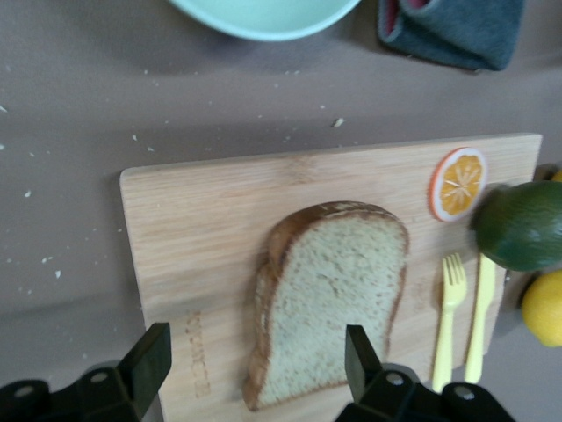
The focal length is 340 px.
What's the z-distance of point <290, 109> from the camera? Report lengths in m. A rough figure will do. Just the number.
0.21
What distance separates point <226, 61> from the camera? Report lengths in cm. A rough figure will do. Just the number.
18
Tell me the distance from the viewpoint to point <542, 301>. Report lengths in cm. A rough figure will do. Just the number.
36
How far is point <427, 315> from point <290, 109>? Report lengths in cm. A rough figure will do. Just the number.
22
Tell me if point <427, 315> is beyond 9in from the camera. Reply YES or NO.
YES
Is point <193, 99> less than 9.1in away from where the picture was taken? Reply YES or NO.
YES
